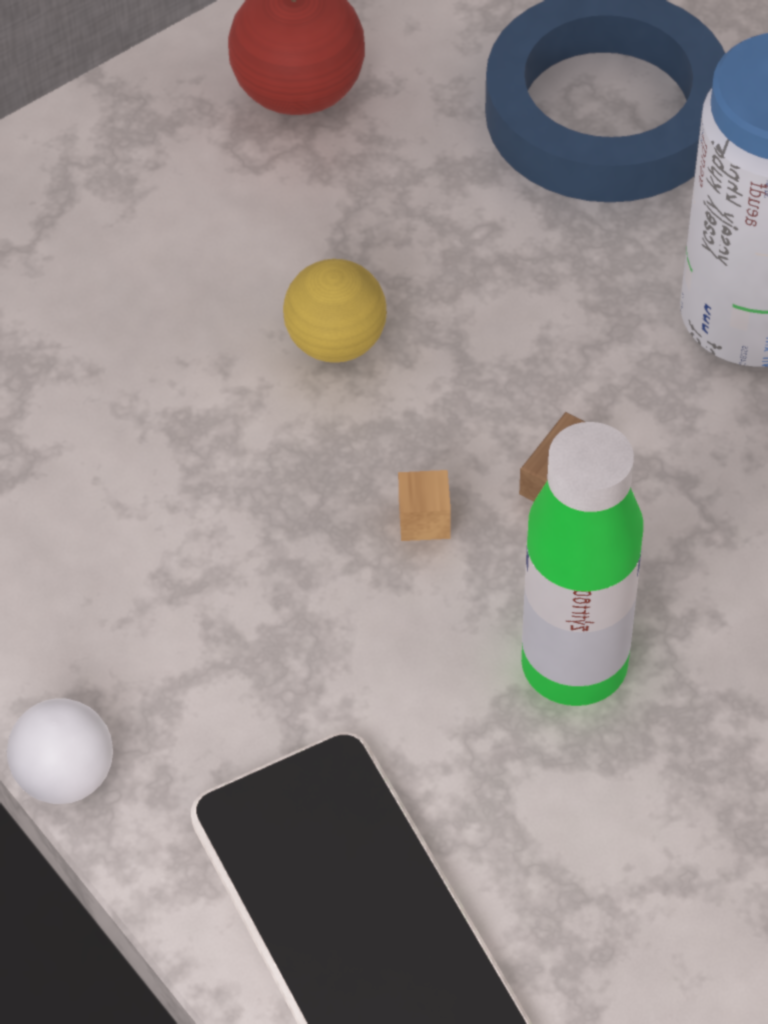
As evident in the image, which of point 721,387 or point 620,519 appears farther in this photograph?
point 721,387

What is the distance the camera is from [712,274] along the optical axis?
109.8 centimetres

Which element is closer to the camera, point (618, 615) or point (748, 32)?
point (618, 615)

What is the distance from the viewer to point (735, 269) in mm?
1085

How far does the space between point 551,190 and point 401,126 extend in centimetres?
7.8

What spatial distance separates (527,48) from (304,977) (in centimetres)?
46.3

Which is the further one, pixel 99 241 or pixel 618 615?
pixel 99 241

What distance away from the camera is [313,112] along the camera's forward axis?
3.973ft

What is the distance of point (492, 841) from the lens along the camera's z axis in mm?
1008

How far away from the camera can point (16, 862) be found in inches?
81.00

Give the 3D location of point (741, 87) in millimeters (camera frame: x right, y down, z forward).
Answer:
(139, -165, 1036)

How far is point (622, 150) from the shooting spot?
117.8 centimetres

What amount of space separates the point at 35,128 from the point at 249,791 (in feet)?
1.210

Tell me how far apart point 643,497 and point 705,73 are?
22.2cm

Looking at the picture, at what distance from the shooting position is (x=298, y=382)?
3.728 feet

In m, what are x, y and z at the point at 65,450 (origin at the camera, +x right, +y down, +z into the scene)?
(-0.133, -0.026, 1.117)

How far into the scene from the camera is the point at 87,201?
3.929 feet
